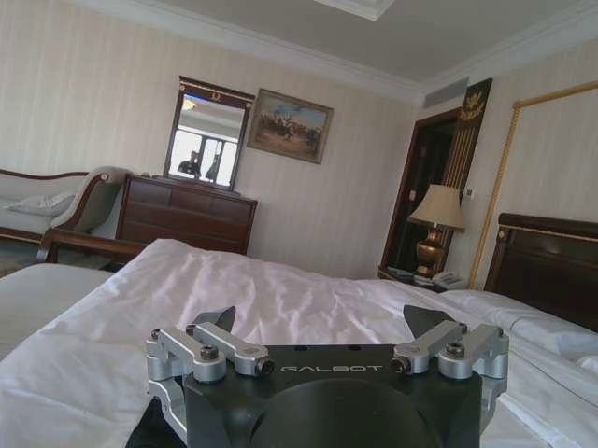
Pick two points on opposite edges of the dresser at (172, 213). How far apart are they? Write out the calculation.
Physical span ≈ 113.7 cm
Opposite edges: (122, 205), (252, 226)
Apparent span = √((252 − 122)² + (226 − 205)²) = 132 px
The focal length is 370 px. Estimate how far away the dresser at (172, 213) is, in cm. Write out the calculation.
Distance = focal length × physical span ÷ apparent span = 370 × 113.7 ÷ 132 = 318.7 cm
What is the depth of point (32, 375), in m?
0.549
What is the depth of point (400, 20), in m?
2.852
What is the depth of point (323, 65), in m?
3.829
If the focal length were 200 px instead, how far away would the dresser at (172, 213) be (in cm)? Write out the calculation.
Distance = focal length × physical span ÷ apparent span = 200 × 113.7 ÷ 132 = 172.3 cm
